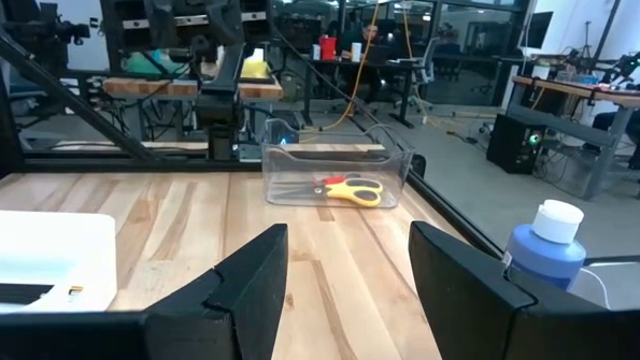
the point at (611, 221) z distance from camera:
2.46 m
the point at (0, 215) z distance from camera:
0.38 m
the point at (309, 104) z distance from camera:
4.20 m
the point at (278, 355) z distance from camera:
0.32 m
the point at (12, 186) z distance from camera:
0.59 m
